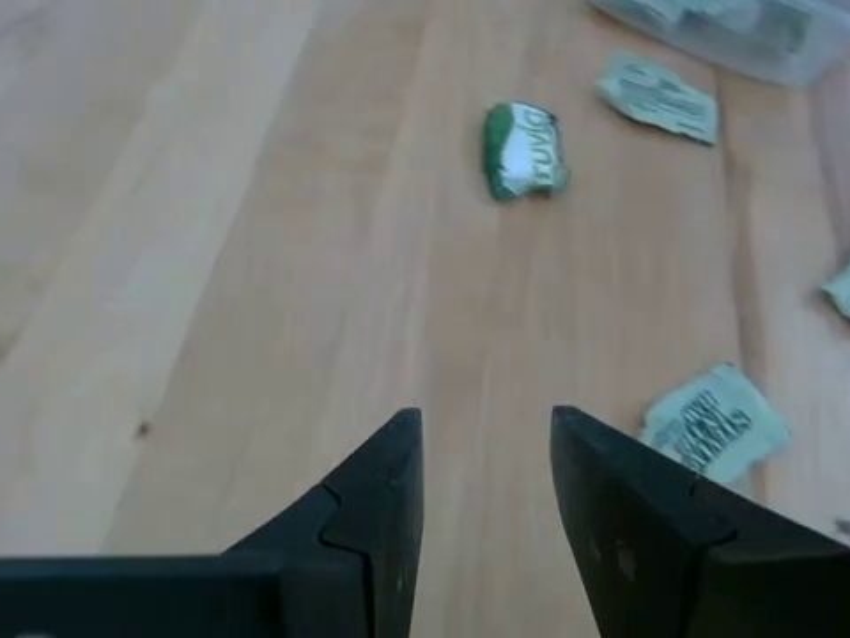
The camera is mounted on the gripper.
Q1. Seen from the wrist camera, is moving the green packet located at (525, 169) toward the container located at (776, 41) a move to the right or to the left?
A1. Right

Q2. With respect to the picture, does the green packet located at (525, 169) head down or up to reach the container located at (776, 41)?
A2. Up

